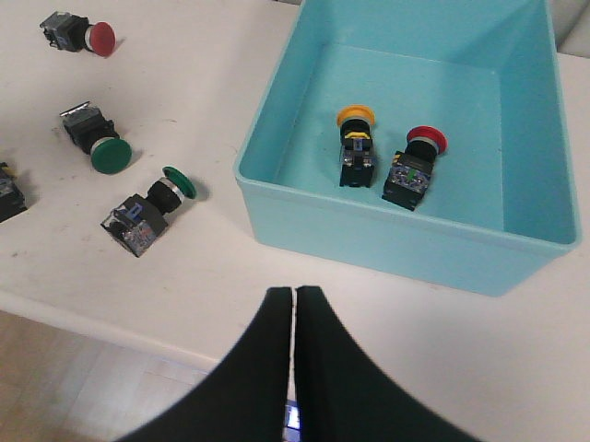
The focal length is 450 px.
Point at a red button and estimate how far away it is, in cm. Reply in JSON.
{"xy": [415, 166], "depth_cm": 40.9}
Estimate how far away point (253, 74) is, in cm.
52.4
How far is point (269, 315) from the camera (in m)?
0.10
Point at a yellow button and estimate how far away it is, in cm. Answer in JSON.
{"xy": [355, 148], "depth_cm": 41.5}
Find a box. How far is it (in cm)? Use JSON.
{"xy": [387, 250], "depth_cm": 34.9}
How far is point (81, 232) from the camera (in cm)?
40.0
